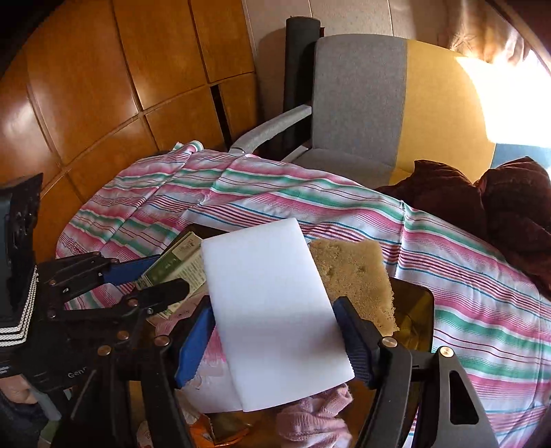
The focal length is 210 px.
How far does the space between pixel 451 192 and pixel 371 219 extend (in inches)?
8.28

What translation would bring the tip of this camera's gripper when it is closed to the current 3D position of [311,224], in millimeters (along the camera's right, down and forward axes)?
(48, -60, 150)

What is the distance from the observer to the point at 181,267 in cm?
15.5

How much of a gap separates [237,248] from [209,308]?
3.6cm

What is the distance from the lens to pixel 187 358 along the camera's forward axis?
69 mm

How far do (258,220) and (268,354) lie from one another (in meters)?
0.23

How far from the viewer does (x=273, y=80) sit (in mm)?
990

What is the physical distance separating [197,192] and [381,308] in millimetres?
365

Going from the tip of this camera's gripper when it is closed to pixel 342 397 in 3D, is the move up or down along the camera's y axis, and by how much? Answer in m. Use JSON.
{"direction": "down", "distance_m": 0.062}

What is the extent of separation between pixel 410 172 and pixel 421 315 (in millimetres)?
716

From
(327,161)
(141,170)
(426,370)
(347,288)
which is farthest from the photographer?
(327,161)

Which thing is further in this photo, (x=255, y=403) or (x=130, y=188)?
(x=130, y=188)

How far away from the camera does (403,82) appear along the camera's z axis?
473mm

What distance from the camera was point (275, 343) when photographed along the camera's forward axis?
0.09m

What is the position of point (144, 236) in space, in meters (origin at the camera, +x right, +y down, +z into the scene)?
(-0.224, -0.010, 0.318)

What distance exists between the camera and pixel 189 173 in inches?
17.62

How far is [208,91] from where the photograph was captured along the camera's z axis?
0.83 meters

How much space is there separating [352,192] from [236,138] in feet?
3.26

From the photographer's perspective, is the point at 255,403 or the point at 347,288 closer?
the point at 255,403

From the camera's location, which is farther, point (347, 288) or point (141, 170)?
point (141, 170)

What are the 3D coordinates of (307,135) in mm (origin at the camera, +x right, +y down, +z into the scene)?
(159, -516, 928)

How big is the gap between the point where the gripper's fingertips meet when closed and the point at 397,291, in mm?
111

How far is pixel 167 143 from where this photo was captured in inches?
31.06

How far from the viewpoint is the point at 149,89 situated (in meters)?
0.59

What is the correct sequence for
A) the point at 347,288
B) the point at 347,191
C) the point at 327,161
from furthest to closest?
the point at 327,161
the point at 347,191
the point at 347,288

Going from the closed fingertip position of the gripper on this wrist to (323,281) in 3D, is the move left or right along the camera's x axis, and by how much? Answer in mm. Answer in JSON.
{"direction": "right", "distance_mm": 31}

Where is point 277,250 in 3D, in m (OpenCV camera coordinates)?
(0.002, 0.004, 0.114)
